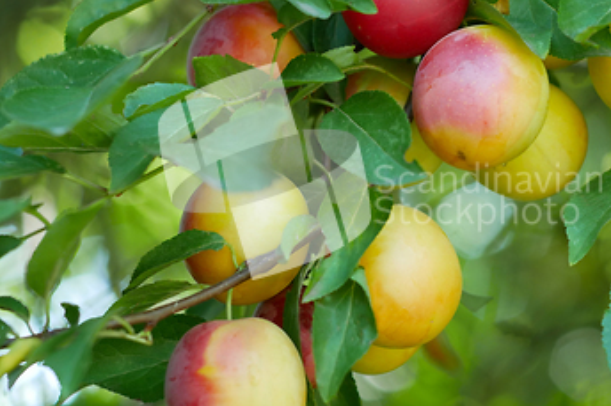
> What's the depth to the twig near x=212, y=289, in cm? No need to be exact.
Looks like 27 cm.
